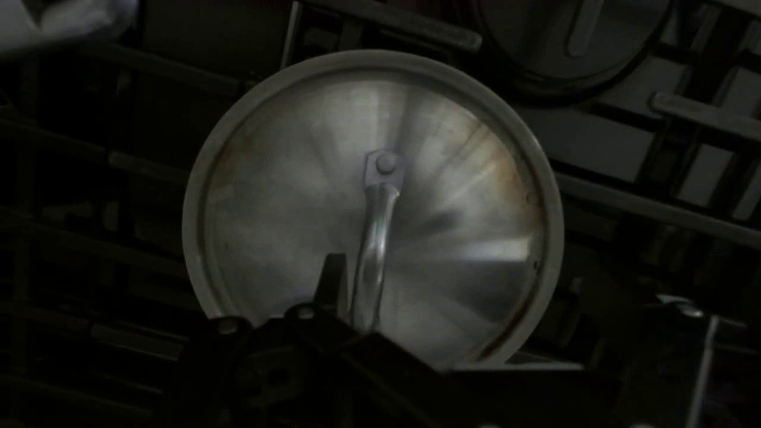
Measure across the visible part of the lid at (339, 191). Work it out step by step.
True span ≈ 18.4 cm
Edges: (196, 160), (562, 240)
Apparent span = √((562 − 196)² + (240 − 160)²) = 375 px
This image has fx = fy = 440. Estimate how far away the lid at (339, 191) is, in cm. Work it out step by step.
Depth = focal length × true span / apparent span = 440 × 18.4 / 375 = 21.6 cm
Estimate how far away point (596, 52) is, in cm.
23.1
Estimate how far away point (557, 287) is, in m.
0.269
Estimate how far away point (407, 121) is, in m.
0.207
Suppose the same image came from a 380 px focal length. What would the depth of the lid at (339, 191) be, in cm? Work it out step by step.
Depth = focal length × true span / apparent span = 380 × 18.4 / 375 = 18.6 cm
